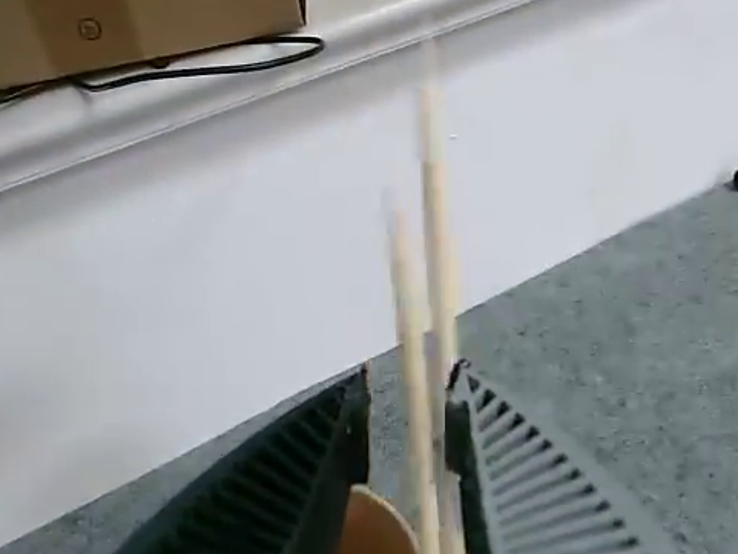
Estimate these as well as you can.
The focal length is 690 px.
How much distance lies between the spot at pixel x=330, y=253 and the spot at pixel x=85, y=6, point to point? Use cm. 21.7
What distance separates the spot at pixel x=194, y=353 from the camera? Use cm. 46.2
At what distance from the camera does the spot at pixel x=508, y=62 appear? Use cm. 46.0
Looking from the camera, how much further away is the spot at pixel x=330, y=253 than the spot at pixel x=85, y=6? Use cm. 16.7
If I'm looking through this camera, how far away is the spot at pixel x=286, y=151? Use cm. 42.0
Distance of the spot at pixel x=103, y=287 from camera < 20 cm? no
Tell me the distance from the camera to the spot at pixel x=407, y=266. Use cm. 50.9
